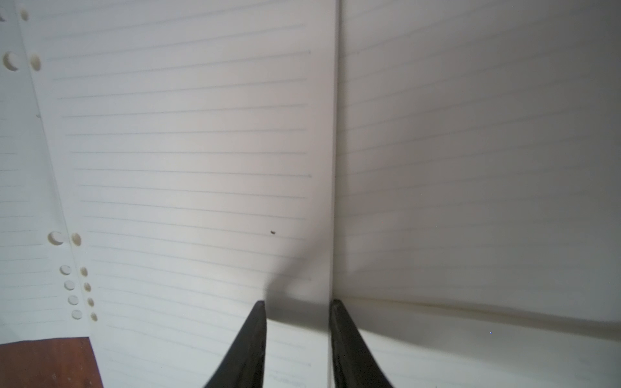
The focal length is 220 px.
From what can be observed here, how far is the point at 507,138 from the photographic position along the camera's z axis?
71 millimetres

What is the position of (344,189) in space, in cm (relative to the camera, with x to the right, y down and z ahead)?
(1.6, -0.1, 8.7)

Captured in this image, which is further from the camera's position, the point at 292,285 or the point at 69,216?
the point at 69,216

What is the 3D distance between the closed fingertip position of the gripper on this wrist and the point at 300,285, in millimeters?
13

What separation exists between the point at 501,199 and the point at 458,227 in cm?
1.6

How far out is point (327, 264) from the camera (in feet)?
0.30

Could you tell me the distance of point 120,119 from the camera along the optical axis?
9.7 cm

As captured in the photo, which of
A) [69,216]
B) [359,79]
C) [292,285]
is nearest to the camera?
[359,79]

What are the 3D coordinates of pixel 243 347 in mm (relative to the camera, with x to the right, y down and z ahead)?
(-19, 46, 69)

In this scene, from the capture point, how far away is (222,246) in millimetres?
102

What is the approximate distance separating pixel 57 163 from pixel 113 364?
0.414 feet

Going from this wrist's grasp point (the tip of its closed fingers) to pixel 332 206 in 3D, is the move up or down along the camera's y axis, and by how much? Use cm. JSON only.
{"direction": "up", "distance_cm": 4.6}

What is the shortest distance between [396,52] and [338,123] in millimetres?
28

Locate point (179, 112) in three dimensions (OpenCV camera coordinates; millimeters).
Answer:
(-51, -31, 90)

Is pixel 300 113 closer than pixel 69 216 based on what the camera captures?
Yes

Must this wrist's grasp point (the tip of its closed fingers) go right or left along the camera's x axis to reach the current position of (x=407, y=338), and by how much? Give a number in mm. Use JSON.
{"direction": "right", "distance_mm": 44}

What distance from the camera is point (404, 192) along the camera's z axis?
0.08 metres

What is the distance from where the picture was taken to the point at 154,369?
13.7 centimetres

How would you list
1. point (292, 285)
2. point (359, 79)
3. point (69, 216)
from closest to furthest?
point (359, 79), point (292, 285), point (69, 216)

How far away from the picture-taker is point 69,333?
14.7 centimetres

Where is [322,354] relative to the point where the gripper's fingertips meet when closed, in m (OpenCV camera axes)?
(0.008, 0.020, 0.007)

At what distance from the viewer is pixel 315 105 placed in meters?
0.08

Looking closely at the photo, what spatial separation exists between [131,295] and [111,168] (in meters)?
0.07

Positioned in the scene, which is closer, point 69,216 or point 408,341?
point 408,341

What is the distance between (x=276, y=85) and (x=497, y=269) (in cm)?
10.4

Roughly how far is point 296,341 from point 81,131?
14.0 cm

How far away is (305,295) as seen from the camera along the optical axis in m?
0.10
